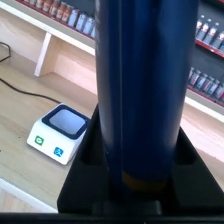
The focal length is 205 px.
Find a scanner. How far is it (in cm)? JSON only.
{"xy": [60, 132], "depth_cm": 39.2}
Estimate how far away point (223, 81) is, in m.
2.18
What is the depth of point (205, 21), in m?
1.94
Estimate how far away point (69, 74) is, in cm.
77.0
